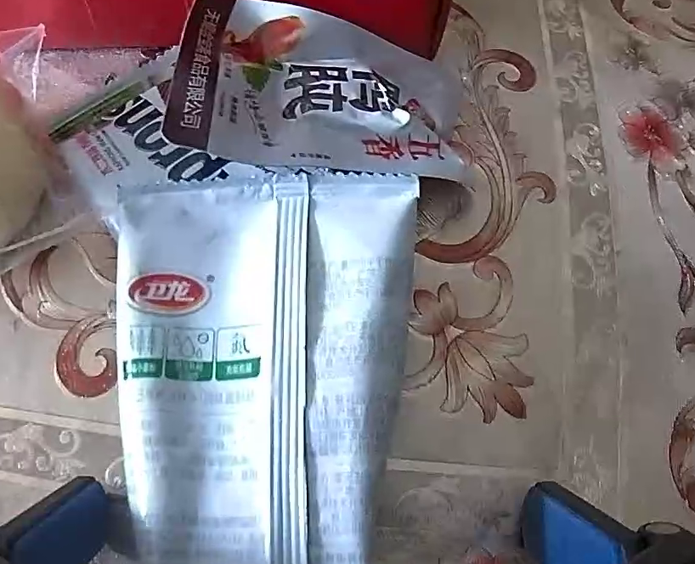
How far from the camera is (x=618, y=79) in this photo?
206 millimetres

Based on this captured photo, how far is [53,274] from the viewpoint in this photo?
16.7cm

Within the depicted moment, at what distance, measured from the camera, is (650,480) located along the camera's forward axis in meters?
0.150

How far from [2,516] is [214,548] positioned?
0.068 meters

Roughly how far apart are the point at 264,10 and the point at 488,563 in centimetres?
16.6

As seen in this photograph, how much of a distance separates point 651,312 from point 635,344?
12 mm

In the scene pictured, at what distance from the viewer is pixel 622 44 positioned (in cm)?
21.3

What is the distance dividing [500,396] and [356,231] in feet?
0.194

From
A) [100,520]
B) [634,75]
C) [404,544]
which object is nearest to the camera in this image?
[100,520]

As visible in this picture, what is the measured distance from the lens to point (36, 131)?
0.535 ft

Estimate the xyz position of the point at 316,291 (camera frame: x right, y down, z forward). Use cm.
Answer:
(-0.6, 0.2, 13.2)

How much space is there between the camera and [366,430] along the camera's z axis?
125 mm

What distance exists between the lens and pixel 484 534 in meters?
0.143

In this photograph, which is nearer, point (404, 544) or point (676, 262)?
point (404, 544)

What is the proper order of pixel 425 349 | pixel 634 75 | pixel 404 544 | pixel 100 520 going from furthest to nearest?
pixel 634 75 > pixel 425 349 > pixel 404 544 > pixel 100 520

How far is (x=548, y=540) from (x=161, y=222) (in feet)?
0.375

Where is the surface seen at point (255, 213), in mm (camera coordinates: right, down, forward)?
(-22, -16, 149)

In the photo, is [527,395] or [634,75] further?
[634,75]

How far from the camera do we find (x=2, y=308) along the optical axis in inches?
6.40

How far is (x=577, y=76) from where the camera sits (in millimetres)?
205

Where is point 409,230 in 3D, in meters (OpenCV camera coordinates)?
(0.014, -0.011, 0.138)
